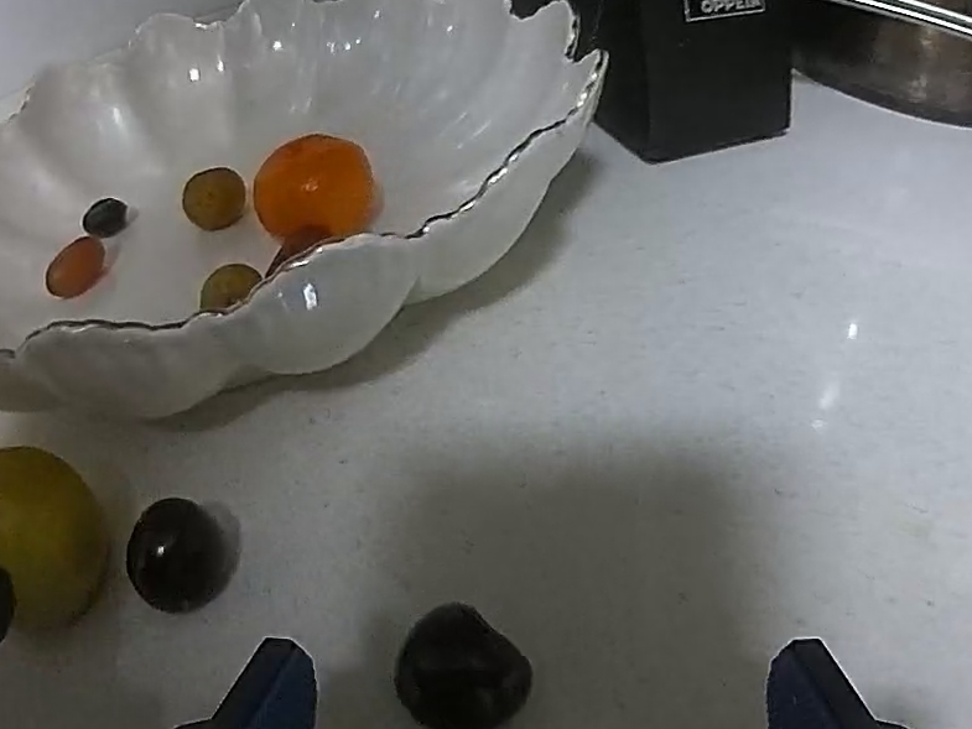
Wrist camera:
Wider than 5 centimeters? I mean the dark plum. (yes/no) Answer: No.
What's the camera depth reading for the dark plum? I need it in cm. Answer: It's about 15 centimeters away.
